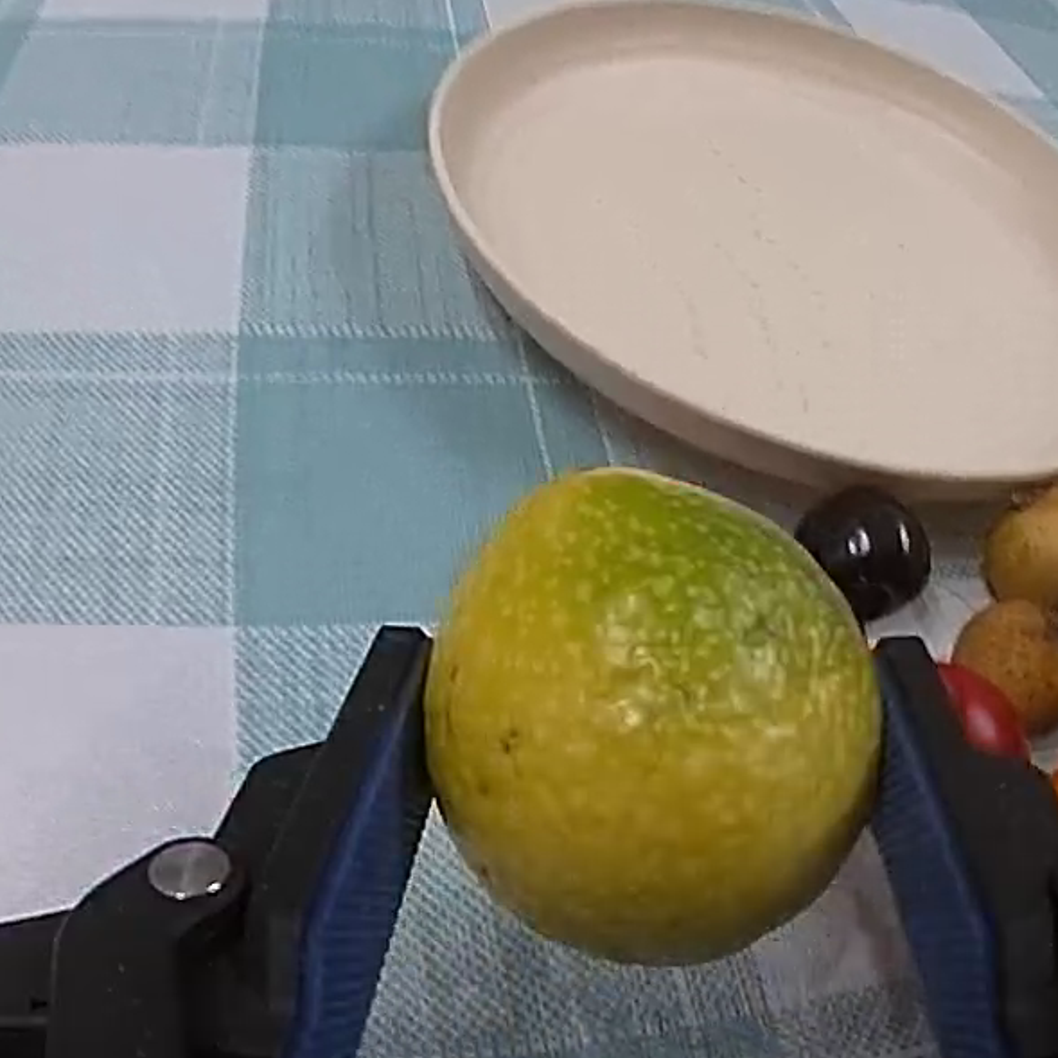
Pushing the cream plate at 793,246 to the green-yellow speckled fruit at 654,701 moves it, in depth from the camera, closer
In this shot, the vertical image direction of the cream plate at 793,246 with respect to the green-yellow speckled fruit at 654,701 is up.
